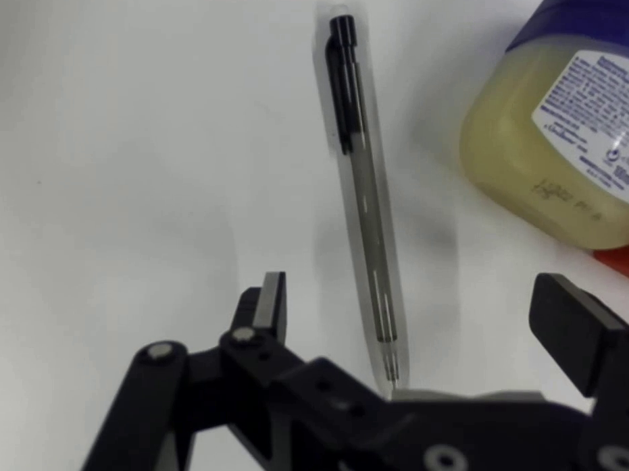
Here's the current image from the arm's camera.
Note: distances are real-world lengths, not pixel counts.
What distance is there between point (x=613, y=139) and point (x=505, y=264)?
0.065 metres
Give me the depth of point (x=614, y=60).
0.130 metres
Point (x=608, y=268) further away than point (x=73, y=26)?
yes
